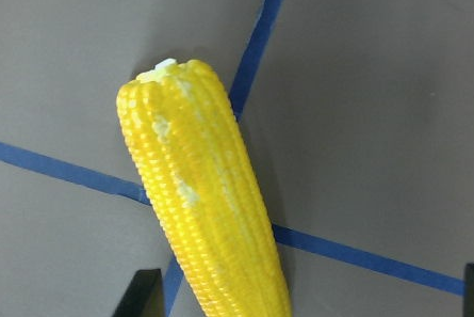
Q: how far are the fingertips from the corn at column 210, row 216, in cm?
9.0 centimeters
